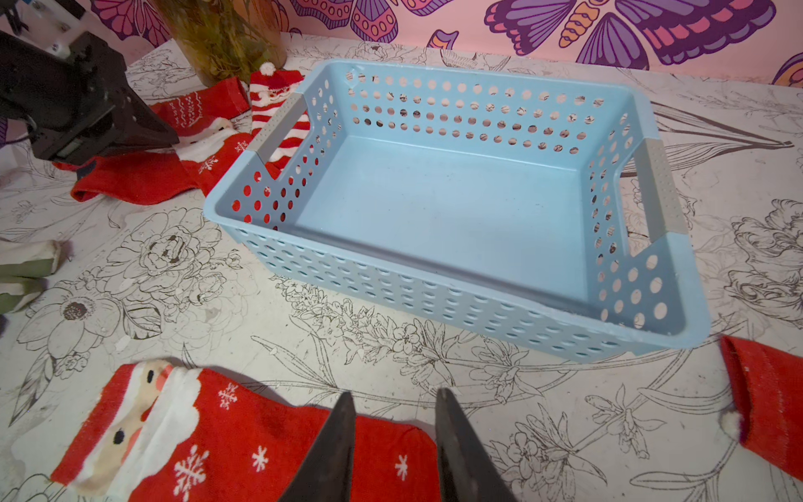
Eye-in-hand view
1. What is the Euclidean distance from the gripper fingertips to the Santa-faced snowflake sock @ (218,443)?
It measures 6.3in.
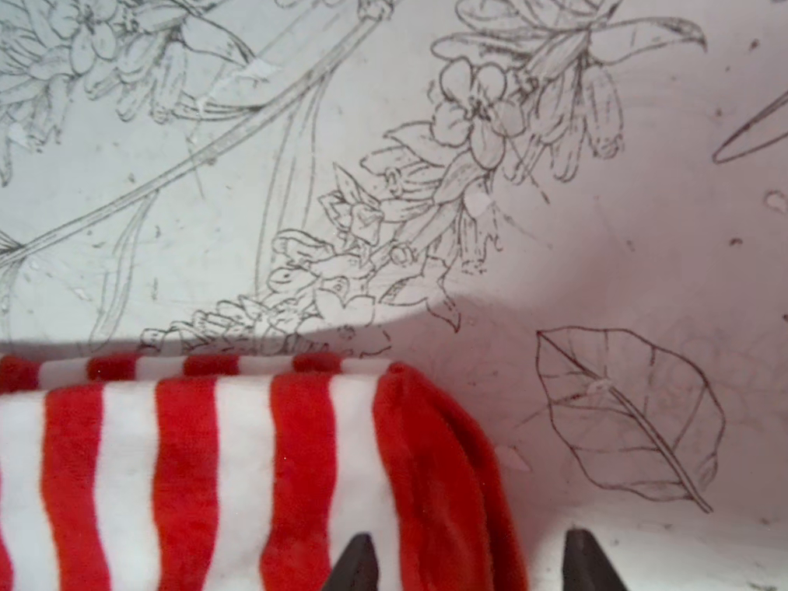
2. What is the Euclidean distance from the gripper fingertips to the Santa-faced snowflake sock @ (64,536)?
It measures 4.5in.
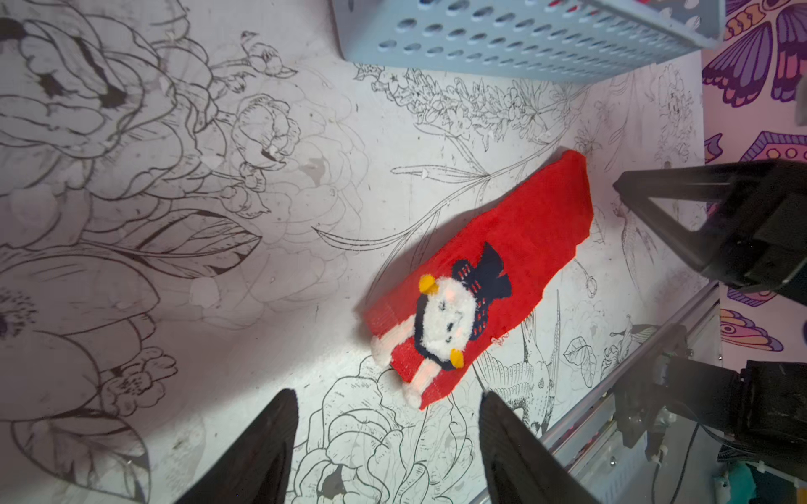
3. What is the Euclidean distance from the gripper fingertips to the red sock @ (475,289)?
It measures 4.0in.
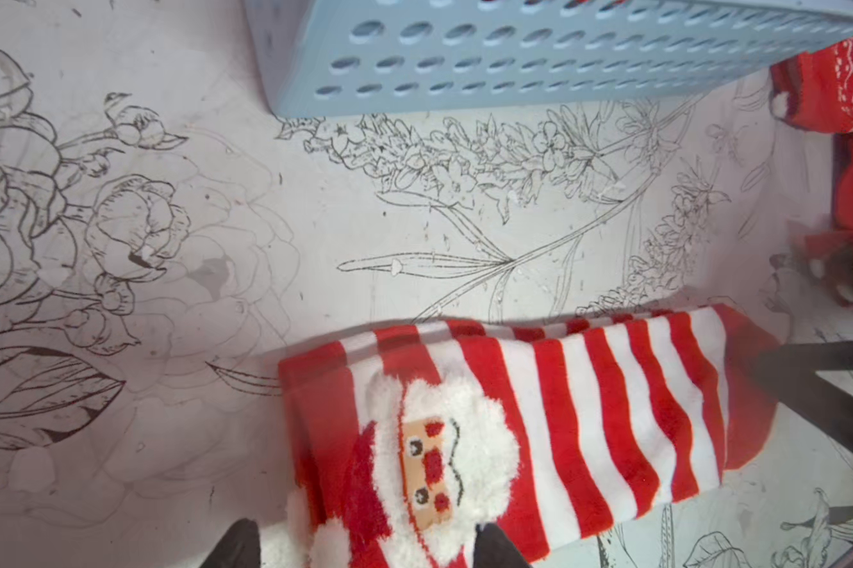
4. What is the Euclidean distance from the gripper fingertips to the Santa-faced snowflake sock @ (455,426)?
It measures 2.5in.
